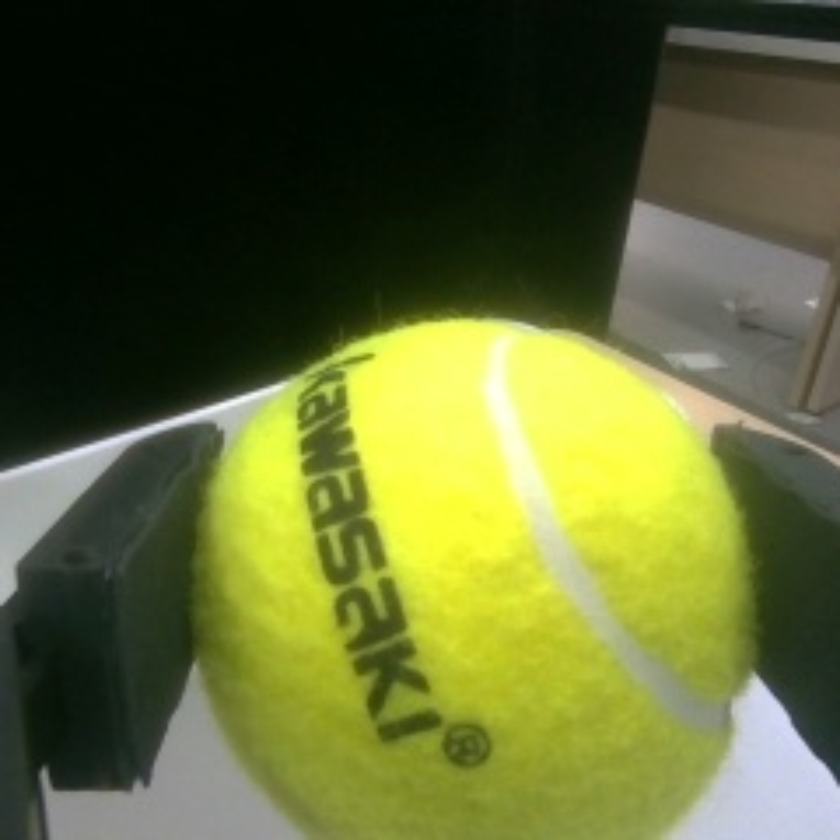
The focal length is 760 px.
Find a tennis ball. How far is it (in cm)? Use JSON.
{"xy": [474, 575], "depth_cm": 6.8}
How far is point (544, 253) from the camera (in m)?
1.411
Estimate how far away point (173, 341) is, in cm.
108.3
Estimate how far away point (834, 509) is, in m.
0.075
